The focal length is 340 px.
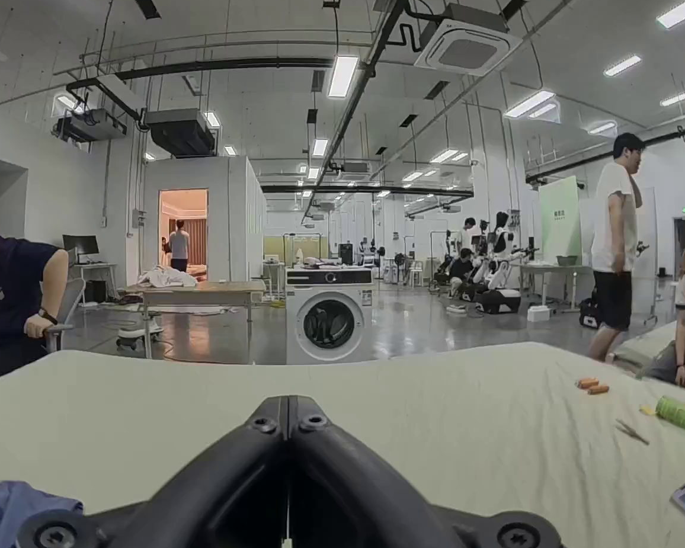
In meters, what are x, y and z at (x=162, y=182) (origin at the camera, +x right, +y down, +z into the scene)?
(-3.925, -2.026, 6.478)

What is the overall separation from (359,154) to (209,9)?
5.847m

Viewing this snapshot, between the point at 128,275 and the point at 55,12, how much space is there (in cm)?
546.8

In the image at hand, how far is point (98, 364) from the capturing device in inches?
36.65

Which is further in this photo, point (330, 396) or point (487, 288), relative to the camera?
point (487, 288)

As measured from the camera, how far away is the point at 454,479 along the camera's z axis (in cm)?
51.5

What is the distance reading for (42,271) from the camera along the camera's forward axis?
96.1cm

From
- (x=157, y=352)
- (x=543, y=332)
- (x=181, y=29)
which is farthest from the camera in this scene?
(x=181, y=29)

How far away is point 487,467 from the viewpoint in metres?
0.538

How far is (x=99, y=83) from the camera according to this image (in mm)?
3472

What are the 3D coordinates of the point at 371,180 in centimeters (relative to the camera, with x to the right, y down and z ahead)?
(86.1, -259.0, 914.9)

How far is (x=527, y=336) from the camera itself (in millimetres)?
3502

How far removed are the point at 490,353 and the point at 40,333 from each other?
1.742 metres

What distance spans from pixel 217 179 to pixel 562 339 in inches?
267.35

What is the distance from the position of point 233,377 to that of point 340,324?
4.695ft

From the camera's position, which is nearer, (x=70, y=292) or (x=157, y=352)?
(x=70, y=292)

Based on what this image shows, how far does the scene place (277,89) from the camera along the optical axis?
24.942 ft

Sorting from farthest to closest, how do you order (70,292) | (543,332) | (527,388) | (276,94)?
(276,94) → (543,332) → (70,292) → (527,388)

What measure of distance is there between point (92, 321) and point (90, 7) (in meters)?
5.439

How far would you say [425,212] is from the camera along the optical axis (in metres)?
8.899

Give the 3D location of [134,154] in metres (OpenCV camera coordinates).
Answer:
(-4.271, -2.494, 5.750)

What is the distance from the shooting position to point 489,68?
3.569 metres

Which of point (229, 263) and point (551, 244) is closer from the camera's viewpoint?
point (551, 244)
